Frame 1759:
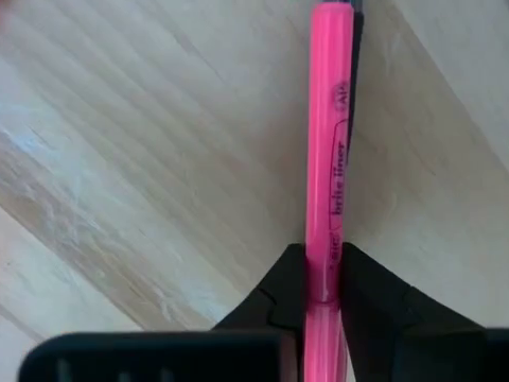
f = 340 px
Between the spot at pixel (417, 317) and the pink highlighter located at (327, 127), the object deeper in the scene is the pink highlighter located at (327, 127).
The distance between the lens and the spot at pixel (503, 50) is 8 cm.
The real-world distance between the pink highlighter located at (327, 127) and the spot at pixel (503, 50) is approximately 5 cm.
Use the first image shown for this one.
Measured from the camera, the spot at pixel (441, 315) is 6 cm away.
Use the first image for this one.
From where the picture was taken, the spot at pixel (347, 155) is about 9 cm away.
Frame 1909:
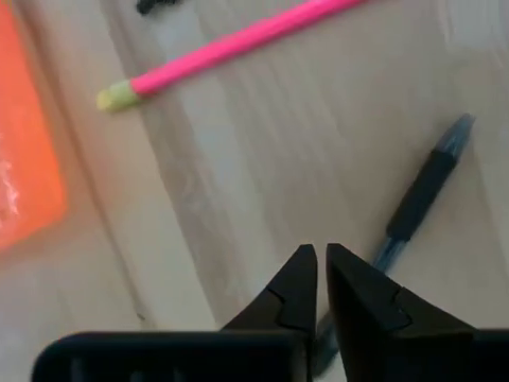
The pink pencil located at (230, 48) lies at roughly 15 cm from the camera.
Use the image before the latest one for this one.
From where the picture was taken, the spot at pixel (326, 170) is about 9 cm away.
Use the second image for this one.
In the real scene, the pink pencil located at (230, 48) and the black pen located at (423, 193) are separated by 10 cm, point to point.
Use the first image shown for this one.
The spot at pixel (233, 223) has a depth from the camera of 12 cm.
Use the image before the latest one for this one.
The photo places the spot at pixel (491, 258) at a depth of 11 cm.
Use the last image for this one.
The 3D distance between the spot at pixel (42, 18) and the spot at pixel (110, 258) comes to 13 cm.
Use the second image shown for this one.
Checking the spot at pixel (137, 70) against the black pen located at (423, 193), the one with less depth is the black pen located at (423, 193).
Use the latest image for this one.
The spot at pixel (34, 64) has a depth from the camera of 19 cm.
